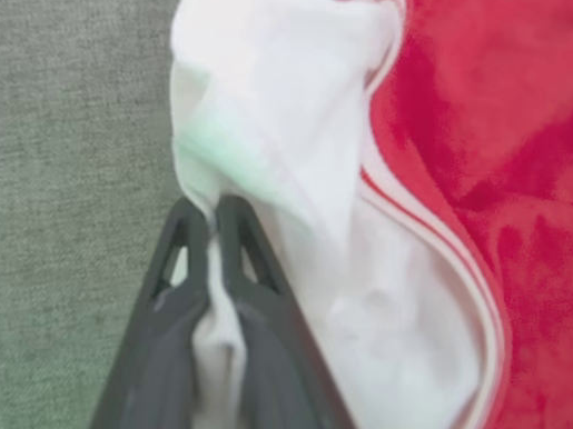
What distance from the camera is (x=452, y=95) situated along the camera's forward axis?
5.42 inches

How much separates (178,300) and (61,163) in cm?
6.6

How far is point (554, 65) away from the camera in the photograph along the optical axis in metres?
0.136

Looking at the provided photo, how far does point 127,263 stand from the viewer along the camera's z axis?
0.126m

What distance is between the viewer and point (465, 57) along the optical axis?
0.452ft

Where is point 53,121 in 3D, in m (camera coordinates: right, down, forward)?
(-0.056, -0.022, 0.124)

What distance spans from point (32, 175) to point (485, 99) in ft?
0.364

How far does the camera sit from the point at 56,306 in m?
0.123

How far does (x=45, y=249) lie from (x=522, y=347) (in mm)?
112

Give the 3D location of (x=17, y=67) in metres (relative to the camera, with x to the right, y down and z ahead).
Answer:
(-0.066, -0.036, 0.123)

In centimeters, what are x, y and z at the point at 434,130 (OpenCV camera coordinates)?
(3.6, -2.1, 13.7)

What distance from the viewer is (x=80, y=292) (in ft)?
0.406

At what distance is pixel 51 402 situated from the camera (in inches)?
4.82

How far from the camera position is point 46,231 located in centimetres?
12.3

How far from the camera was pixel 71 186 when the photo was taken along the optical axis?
0.124 metres

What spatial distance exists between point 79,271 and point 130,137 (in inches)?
1.32
